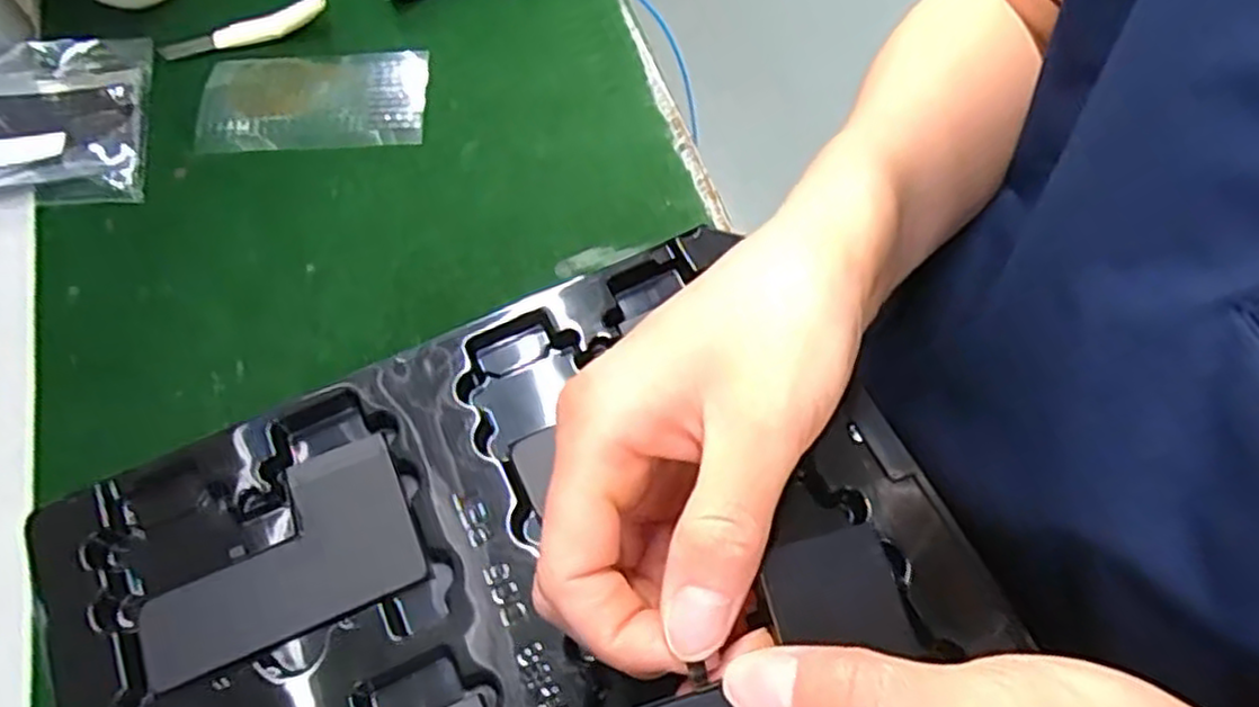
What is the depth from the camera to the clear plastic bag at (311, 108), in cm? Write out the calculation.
Opposite edges: (198, 108), (426, 97)
Actual size across the view ≈ 11.3 cm
Size in the image = √((426 - 198)² + (108 - 97)²) = 228 px
Focal length ≈ 820 px
Distance from the camera = focal length · actual size / size in the image = 820 · 11.3 / 228 = 40.6 cm
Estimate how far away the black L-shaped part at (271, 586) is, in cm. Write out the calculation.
Opposite edges: (139, 619), (408, 504)
Actual size across the view ≈ 10.3 cm
Size in the image = √((408 - 139)² + (619 - 504)²) = 293 px
Distance from the camera = focal length · actual size / size in the image = 820 · 10.3 / 293 = 28.8 cm
